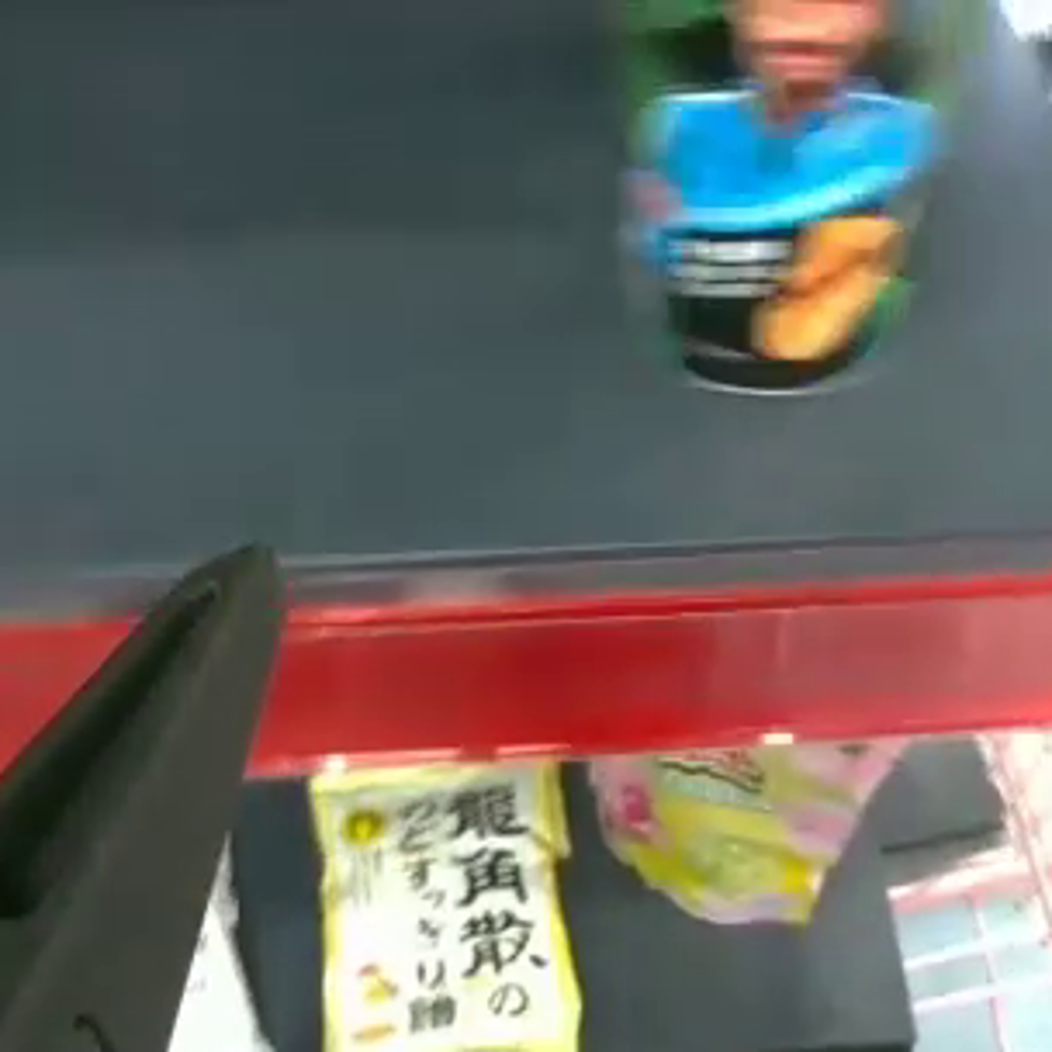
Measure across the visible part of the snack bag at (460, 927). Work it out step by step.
Real span ≈ 12.9 cm
Edge pixels: (328, 938), (562, 920)
Span in pixels = sqrt((562 - 328)^2 + (938 - 920)^2) = 235 px
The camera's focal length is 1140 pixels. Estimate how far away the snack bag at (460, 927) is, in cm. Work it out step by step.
Depth = focal length * real span / span in pixels = 1140 * 12.9 / 235 = 62.6 cm
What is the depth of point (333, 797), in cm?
65.8
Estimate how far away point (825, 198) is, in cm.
24.6
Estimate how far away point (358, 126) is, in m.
0.34
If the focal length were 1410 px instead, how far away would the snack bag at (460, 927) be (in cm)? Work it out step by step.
Depth = focal length * real span / span in pixels = 1410 * 12.9 / 235 = 77.4 cm
